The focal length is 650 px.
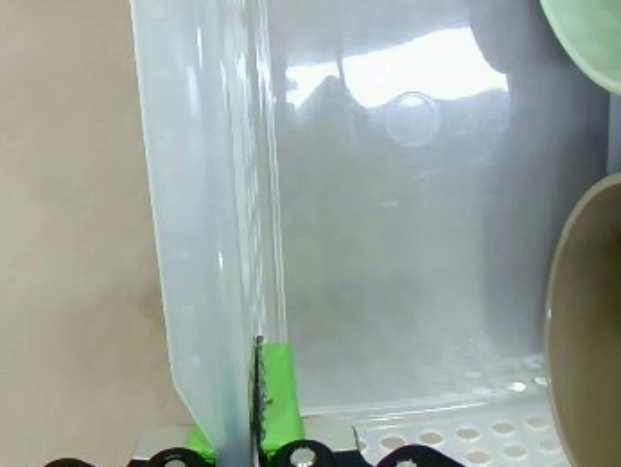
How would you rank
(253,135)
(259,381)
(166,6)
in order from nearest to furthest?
(166,6)
(259,381)
(253,135)

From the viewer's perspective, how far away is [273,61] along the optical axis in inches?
6.54

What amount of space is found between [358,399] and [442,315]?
0.04 metres

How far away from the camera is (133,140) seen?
0.559 ft

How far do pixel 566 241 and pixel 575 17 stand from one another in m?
0.06

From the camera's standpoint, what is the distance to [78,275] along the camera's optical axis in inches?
7.13

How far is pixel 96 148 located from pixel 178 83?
0.286ft

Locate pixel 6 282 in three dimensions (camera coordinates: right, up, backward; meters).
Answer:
(-0.091, -0.016, -0.180)

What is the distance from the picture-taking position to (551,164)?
181 mm

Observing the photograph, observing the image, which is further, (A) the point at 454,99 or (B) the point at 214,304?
(A) the point at 454,99

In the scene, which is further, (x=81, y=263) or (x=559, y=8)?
(x=81, y=263)

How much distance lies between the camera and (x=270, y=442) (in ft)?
0.36

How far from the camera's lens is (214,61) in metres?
0.10

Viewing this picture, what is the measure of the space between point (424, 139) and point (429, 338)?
0.198 feet

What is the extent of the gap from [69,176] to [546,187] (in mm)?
137

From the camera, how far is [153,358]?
0.19m

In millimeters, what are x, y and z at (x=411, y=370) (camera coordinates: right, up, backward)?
(32, -42, -197)

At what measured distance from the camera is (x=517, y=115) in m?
0.18

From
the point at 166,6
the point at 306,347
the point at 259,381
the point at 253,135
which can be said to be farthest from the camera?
the point at 306,347

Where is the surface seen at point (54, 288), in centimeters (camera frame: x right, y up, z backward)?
(-7.5, -1.7, -18.2)

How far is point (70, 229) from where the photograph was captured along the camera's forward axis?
177 millimetres

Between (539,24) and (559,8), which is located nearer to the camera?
(559,8)

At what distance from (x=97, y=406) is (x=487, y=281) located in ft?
0.42
